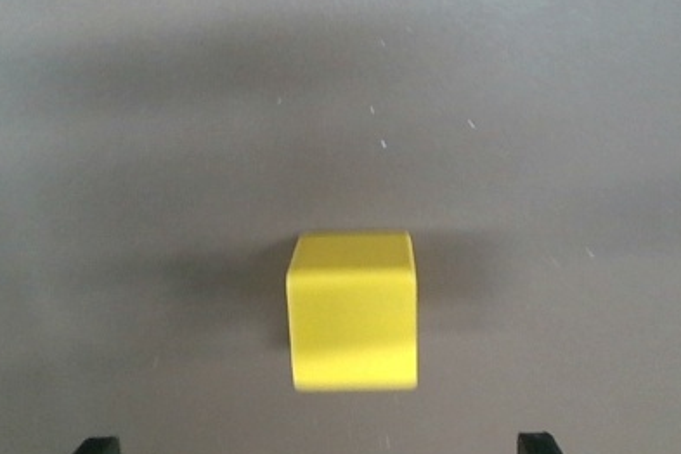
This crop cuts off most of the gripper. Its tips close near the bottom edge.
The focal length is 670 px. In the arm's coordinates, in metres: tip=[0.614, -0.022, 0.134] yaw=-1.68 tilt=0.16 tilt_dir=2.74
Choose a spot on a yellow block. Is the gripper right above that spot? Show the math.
Yellow block: at (350, 279)
Going straight down, the gripper lands at: (345, 293)
Gap right in the picture ≈ 0.002 m
Gap up in the picture ≈ 0.005 m
Picture right, in the arm's axes = (cos(yaw), sin(yaw)) = (cos(-1.68), sin(-1.68)) = (-0.109, -0.994)
Picture up, in the arm's axes = (-sin(yaw), cos(yaw)) = (0.994, -0.109)
Move = gap right × picture right + gap up × picture up = 0.002 × (-0.109, -0.994) + 0.005 × (0.994, -0.109) = (0.005, -0.003) m
Goal = tip + move = (0.614, -0.022) + (0.005, -0.003) = (0.619, -0.025) m
Distance to move = √(0.005² + (-0.003)²) = 0.006 m
Lined up (within 0.02 m)? 0.006 < 0.02, so yes
